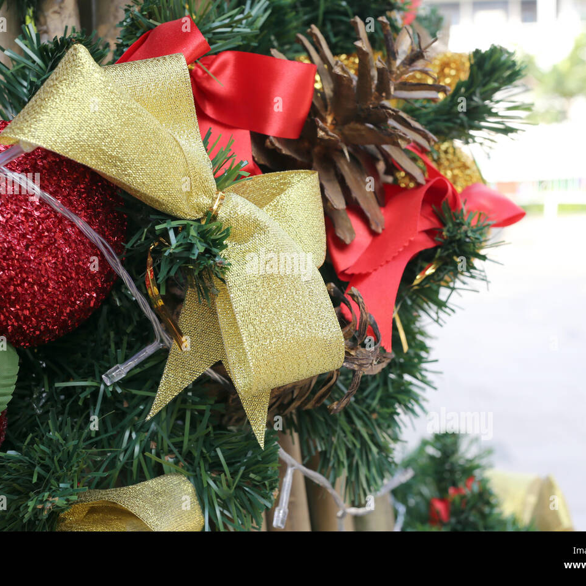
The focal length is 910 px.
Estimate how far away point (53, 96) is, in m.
0.300
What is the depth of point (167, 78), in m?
0.325
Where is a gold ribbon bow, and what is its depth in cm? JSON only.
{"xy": [181, 185], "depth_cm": 32.1}
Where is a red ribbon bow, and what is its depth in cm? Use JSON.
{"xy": [406, 238], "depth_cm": 38.2}
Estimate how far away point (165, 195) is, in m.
0.320
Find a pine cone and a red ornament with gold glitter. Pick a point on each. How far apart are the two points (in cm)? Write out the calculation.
Pine cone: pixel (357, 124), depth ~ 37.3 cm
Red ornament with gold glitter: pixel (19, 251), depth ~ 31.4 cm
Offset in the image plane ~ 13.3 cm
Depth offset = 37.3 - 31.4 = 5.9 cm
Straight-line distance = sqrt(offset in the image plane**2 + depth offset**2) = sqrt(13.3**2 + 5.9**2) = 14.5 cm
